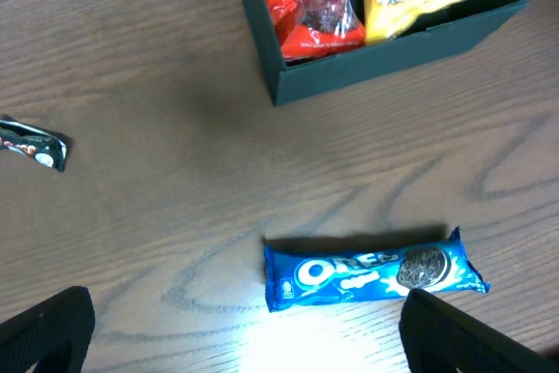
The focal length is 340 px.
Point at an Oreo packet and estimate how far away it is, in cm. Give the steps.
Position in the image: (311, 280)
Opposite edges: (267, 278), (467, 260)
Apparent size = √((467 - 267)² + (278 - 260)²) = 201 px
Real size ≈ 16.5 cm
Distance from the camera = focal length × real size / apparent size = 340 × 16.5 / 201 = 27.9 cm
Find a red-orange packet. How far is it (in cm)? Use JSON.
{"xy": [320, 30], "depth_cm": 28.2}
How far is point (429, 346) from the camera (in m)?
0.08
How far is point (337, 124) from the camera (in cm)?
33.1
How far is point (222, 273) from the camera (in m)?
0.32
